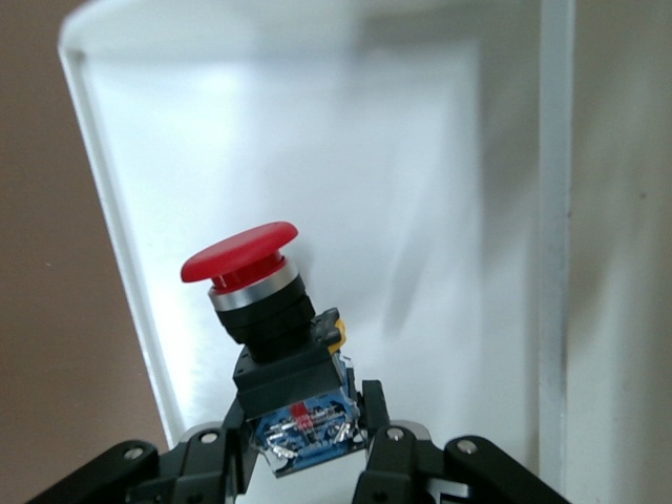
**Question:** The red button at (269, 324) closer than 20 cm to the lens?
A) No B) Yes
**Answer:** B

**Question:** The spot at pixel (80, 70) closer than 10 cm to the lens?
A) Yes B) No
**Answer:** B

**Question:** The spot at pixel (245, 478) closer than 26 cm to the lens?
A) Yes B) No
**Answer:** A

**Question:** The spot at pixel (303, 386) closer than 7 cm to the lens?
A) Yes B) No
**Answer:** B

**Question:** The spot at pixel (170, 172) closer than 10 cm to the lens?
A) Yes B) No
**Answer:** B

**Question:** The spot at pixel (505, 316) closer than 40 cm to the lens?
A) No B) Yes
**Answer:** B

